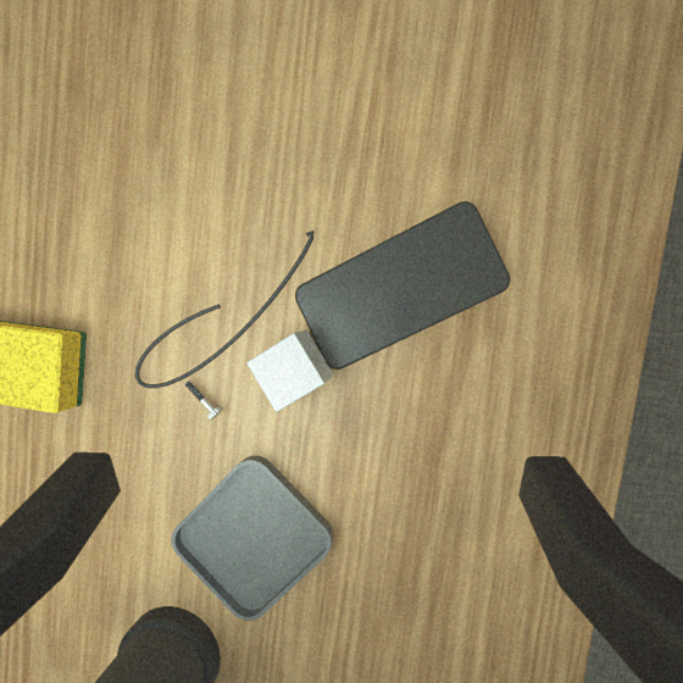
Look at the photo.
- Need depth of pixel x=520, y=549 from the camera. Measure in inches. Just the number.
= 14.1
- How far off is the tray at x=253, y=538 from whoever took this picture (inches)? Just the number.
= 15.3
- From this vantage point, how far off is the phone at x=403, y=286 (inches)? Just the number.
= 13.8
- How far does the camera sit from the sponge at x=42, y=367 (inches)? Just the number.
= 14.7
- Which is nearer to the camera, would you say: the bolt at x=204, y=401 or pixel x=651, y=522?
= bolt at x=204, y=401
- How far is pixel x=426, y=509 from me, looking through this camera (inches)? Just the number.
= 14.5
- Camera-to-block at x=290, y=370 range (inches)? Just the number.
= 13.0
